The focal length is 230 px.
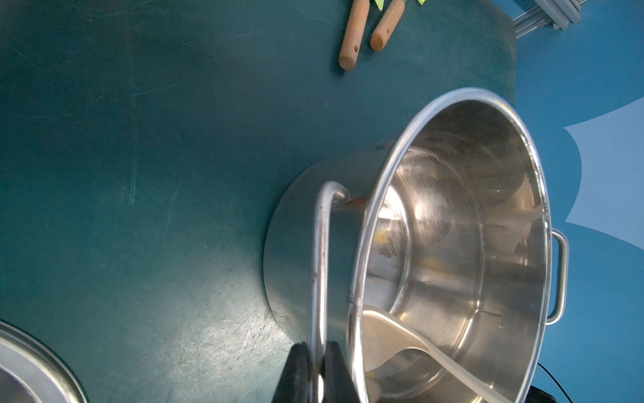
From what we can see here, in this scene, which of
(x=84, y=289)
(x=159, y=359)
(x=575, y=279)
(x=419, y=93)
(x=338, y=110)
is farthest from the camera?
(x=575, y=279)

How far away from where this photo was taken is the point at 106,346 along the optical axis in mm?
186

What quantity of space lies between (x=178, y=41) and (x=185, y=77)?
2.9cm

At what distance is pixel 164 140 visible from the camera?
201mm

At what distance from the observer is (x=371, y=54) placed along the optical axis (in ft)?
1.047

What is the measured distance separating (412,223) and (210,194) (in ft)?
0.836

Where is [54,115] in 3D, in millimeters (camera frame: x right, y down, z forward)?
(-198, -64, 167)

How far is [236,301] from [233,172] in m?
0.127

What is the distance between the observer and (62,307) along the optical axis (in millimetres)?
173

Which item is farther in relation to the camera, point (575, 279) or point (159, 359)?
point (575, 279)

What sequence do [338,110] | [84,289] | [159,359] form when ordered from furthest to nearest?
1. [338,110]
2. [159,359]
3. [84,289]

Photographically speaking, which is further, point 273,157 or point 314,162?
point 314,162

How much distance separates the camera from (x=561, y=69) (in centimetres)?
54.3

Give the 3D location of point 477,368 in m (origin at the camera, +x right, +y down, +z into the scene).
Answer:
(0.167, 0.160, 0.238)

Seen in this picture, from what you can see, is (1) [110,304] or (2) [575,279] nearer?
(1) [110,304]

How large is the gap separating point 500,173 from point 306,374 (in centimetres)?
24.8

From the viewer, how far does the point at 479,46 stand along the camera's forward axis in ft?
1.539

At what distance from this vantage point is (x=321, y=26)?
0.277 meters

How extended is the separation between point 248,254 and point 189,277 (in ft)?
0.189

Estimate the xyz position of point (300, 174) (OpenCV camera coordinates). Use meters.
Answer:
(-0.024, -0.035, 0.265)

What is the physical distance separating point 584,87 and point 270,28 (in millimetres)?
714

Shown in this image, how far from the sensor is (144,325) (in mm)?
199

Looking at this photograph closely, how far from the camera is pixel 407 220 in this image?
0.313 metres
